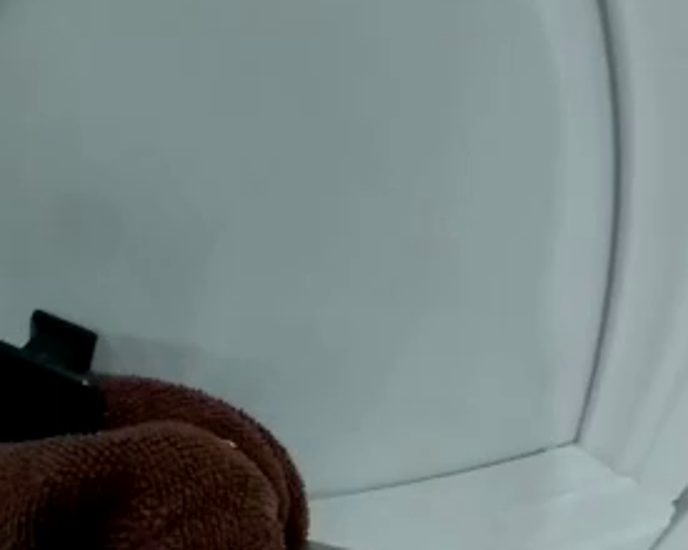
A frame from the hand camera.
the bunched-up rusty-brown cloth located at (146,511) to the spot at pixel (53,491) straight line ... 1.9 cm
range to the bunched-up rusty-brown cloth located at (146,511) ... 5.2 cm
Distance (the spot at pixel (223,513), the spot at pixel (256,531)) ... 0.7 cm
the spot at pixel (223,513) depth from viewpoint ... 5.6 cm
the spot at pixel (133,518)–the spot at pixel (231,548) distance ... 1.9 cm
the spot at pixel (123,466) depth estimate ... 5.5 cm
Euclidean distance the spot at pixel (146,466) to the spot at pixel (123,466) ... 0.5 cm
